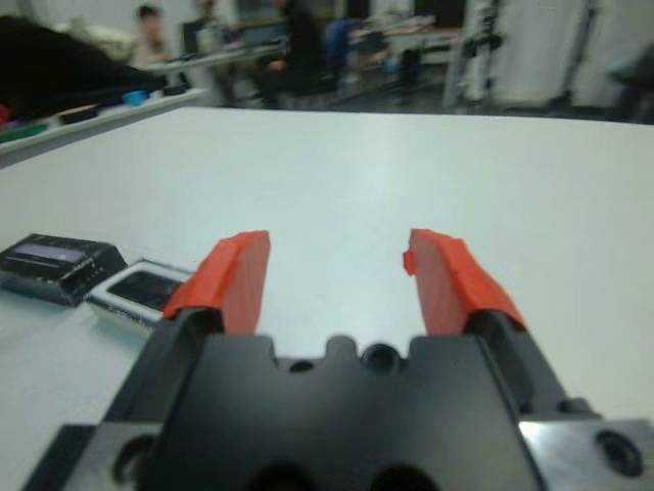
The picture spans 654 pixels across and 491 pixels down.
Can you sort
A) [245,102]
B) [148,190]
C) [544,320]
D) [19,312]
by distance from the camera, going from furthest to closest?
1. [245,102]
2. [148,190]
3. [19,312]
4. [544,320]

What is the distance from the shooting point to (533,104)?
8.544 feet

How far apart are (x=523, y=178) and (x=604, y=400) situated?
266mm

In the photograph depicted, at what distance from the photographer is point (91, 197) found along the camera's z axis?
0.403 meters

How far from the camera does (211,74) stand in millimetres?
2724

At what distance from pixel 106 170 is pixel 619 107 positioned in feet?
9.603

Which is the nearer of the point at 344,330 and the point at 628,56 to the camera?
the point at 344,330

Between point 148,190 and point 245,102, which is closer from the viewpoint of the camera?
point 148,190

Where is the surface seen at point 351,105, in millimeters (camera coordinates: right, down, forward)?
(138, -1539, 2950)

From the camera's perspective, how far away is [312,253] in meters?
0.264

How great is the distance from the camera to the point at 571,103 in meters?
2.378

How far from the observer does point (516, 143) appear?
42.4 cm

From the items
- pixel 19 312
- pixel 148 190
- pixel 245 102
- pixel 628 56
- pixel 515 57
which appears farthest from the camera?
pixel 245 102

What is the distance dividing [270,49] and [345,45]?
0.682 m

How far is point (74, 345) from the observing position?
0.204 meters

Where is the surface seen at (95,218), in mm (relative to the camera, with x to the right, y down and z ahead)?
(-282, -55, 355)

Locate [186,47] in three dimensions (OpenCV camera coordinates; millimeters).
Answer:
(-1141, -1651, 2293)

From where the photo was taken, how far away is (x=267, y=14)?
3.248 m

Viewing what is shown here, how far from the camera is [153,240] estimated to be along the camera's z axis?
1.000 feet

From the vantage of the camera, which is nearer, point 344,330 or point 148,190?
point 344,330

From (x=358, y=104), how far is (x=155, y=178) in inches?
117.16

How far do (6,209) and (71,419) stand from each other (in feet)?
1.390

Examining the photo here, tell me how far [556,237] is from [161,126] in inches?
30.19
